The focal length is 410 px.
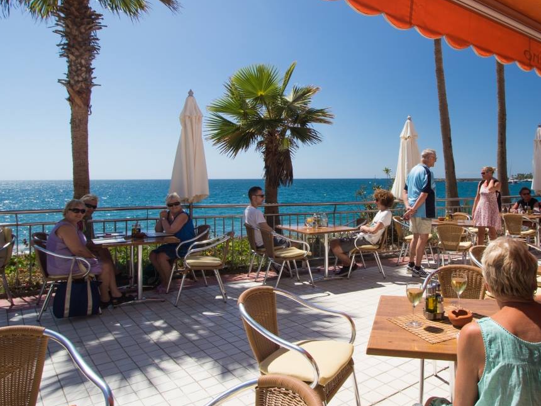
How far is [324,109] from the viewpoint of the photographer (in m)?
9.44

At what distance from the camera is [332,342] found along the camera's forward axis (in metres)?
2.59

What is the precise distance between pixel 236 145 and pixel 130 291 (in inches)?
173

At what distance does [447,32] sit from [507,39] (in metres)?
0.71

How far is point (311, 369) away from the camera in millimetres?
2189

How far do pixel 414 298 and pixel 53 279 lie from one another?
13.5ft

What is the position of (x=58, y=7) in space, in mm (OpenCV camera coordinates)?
(-3169, -3009, 6569)

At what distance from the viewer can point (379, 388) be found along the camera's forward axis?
2926 millimetres

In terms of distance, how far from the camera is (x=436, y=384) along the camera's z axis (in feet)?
9.52

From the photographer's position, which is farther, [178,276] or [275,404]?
[178,276]

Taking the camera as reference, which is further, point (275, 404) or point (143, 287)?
point (143, 287)

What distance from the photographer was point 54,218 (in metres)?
60.9

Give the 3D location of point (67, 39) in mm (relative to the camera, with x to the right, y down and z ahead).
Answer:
(-3032, -2517, 6574)

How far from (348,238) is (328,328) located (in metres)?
2.97

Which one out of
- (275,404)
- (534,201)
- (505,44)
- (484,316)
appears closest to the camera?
(275,404)

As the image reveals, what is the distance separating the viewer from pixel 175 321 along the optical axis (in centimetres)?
468

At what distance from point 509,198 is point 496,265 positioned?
417 inches

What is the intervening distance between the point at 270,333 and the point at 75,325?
11.2 ft

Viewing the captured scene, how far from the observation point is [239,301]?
223 cm

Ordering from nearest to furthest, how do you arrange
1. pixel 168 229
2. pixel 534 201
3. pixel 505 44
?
pixel 505 44 < pixel 168 229 < pixel 534 201

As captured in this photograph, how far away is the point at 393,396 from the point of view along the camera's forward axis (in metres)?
2.80

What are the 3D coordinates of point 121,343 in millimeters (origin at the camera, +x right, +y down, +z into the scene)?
(-1350, 1302, 4138)

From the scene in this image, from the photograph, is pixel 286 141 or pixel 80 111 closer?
pixel 80 111
